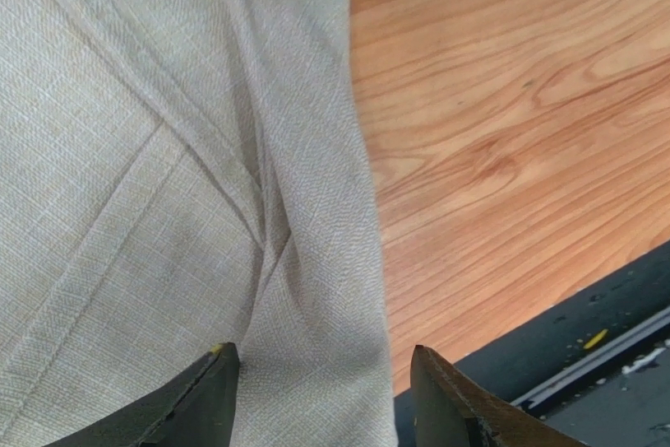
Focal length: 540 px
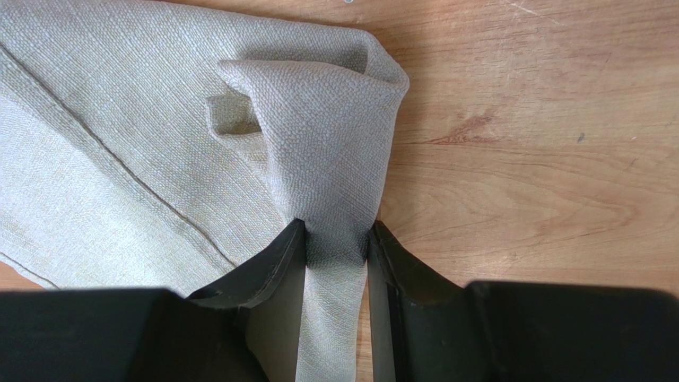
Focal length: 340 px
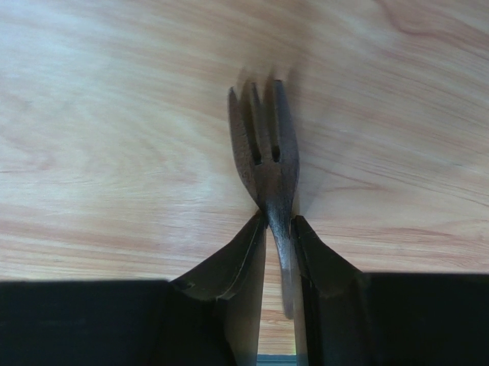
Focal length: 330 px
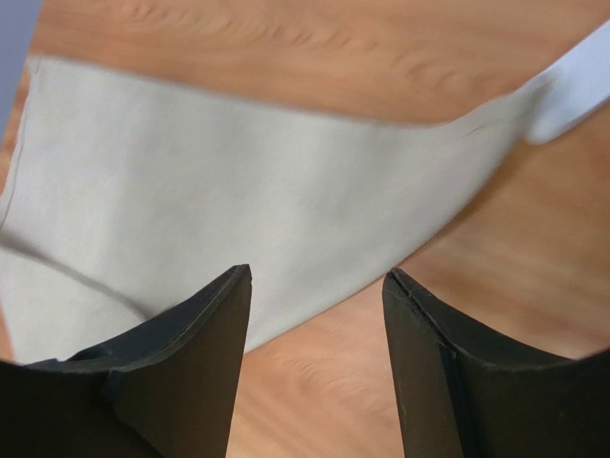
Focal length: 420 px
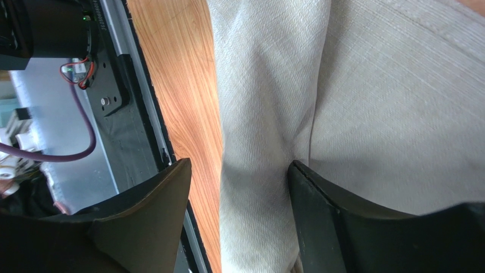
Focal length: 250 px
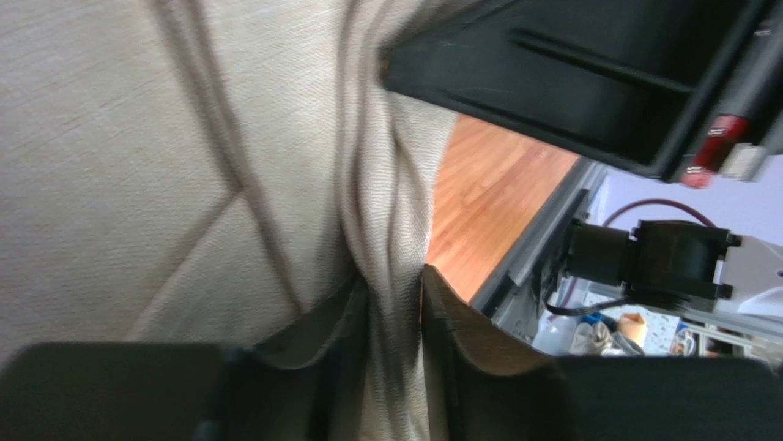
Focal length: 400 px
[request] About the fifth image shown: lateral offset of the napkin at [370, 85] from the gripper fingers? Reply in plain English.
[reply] 2.6 in to the right or so.
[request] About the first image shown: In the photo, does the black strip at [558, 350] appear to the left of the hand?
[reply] No.
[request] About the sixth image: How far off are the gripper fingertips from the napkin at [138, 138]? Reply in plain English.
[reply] Around 3.7 in to the napkin at [138, 138].
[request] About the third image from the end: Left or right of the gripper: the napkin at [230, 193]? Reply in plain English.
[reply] Looks like left.
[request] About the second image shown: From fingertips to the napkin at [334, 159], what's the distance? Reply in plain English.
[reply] Around 1.6 in, I'd say.
